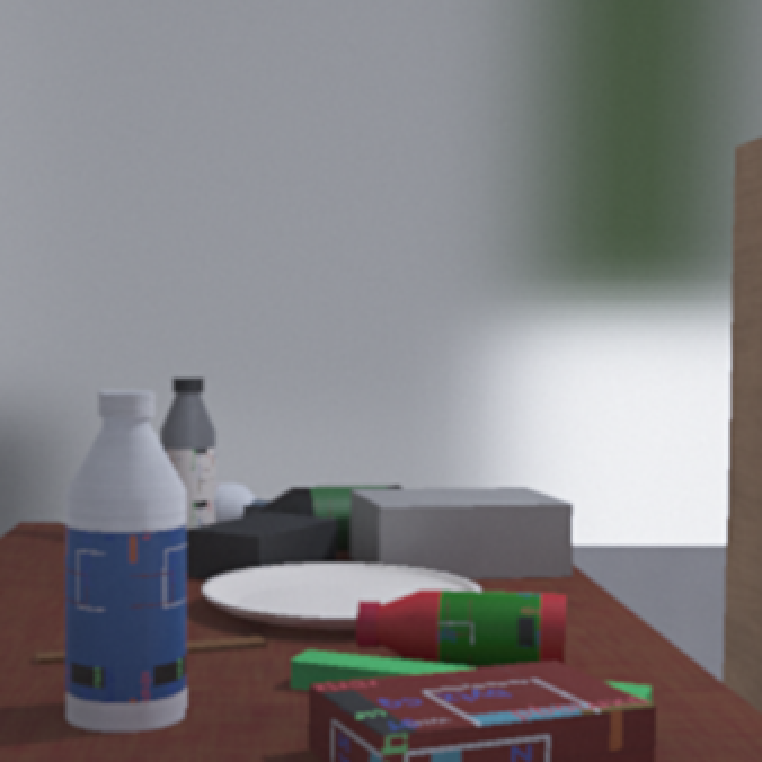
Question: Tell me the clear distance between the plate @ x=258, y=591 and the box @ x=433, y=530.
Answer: 1.2 cm

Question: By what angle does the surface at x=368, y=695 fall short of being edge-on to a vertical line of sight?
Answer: 90 deg

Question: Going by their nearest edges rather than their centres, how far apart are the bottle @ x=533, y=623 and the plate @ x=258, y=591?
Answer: 3.5 cm

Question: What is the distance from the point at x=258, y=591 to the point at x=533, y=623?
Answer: 29.9 cm

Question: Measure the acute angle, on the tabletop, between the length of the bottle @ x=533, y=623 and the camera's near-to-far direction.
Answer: 83 deg

